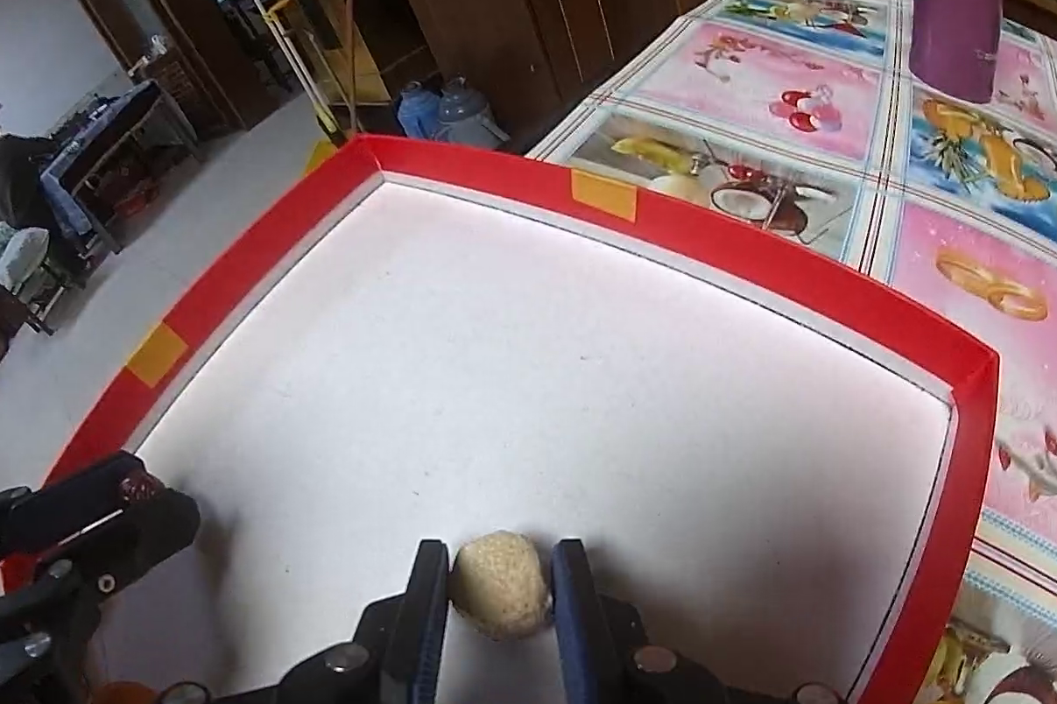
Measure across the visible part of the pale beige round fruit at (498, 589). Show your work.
Actual size ~ 2.4 cm
Opposite edges: (484, 535), (512, 638)
Apparent size = sqrt((512 - 484)**2 + (638 - 535)**2) = 107 px
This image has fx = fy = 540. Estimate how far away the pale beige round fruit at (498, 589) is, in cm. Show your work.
Distance from the camera = focal length * actual size / apparent size = 540 * 2.4 / 107 = 12.1 cm
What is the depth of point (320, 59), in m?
1.68
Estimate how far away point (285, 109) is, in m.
2.86
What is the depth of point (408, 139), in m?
0.21
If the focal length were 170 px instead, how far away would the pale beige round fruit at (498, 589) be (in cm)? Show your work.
Distance from the camera = focal length * actual size / apparent size = 170 * 2.4 / 107 = 3.8 cm
